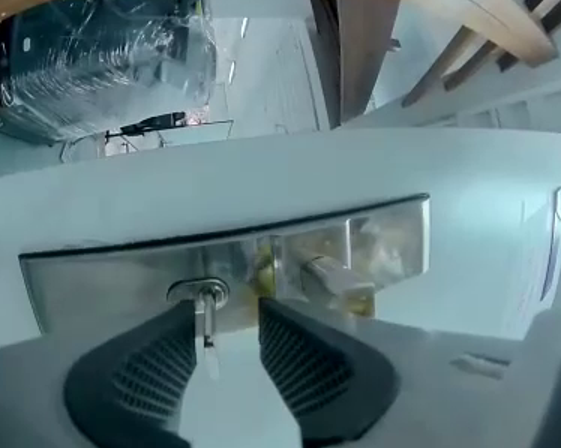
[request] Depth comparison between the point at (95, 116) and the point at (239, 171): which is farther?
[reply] The point at (95, 116)
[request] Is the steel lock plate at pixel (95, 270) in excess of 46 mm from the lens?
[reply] Yes
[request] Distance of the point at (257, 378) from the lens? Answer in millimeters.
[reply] 171 mm
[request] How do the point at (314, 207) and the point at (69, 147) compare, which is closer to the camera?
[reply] The point at (314, 207)
